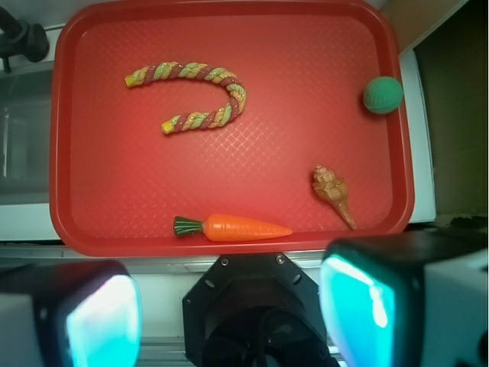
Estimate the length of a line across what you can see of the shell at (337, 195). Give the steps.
True size ≈ 2.5 cm
Edges: (329, 204), (346, 187)
Size in pixels = √((346 - 329)² + (204 - 187)²) = 24 px
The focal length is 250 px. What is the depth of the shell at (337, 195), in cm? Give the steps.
Distance = focal length · true size / size in pixels = 250 · 2.5 / 24 = 26.0 cm
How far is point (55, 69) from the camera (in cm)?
28.1
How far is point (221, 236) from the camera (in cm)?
26.9
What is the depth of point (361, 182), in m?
0.29
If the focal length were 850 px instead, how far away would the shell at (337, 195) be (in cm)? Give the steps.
Distance = focal length · true size / size in pixels = 850 · 2.5 / 24 = 88.5 cm
